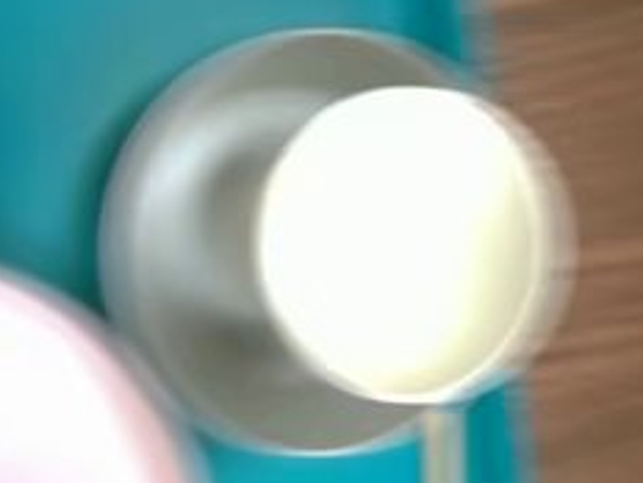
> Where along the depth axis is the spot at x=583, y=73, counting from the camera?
The camera is 12.8 inches from the spot at x=583, y=73.
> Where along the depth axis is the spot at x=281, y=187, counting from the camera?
The camera is 8.0 inches from the spot at x=281, y=187.
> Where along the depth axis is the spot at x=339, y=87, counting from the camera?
The camera is 10.9 inches from the spot at x=339, y=87.
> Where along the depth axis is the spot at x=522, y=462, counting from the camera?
The camera is 12.8 inches from the spot at x=522, y=462.
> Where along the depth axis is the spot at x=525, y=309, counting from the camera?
The camera is 8.9 inches from the spot at x=525, y=309.
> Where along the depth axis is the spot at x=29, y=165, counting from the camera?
The camera is 10.9 inches from the spot at x=29, y=165.
